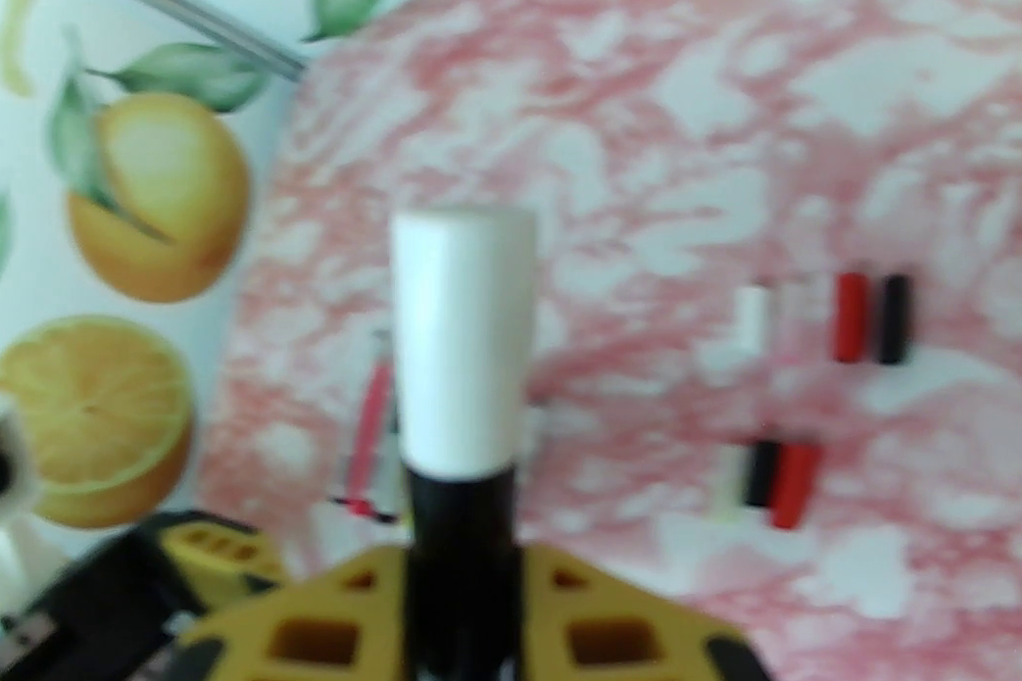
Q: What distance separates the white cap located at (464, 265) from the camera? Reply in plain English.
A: 7.1 centimeters, roughly.
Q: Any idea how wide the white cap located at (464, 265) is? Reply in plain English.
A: Somewhere near 1.6 centimeters.
